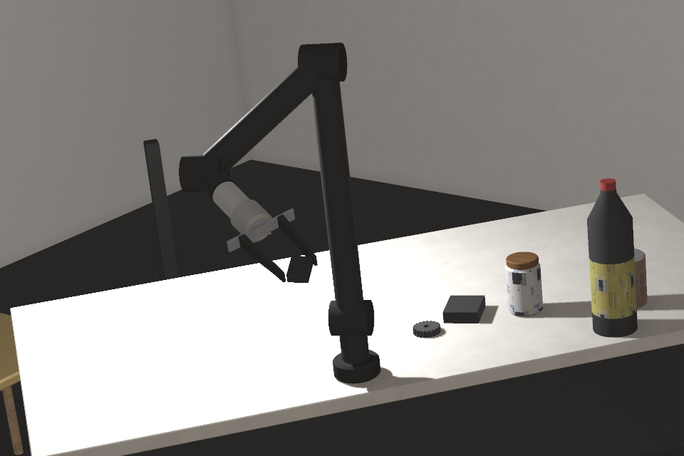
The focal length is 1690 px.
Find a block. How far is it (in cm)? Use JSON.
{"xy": [299, 269], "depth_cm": 285.1}
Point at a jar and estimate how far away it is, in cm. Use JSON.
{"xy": [524, 284], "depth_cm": 342.6}
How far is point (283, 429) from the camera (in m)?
5.138
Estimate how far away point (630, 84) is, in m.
6.252
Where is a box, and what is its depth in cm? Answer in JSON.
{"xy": [464, 309], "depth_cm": 345.9}
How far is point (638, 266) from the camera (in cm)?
340.3
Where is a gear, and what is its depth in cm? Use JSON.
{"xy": [426, 329], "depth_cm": 341.3}
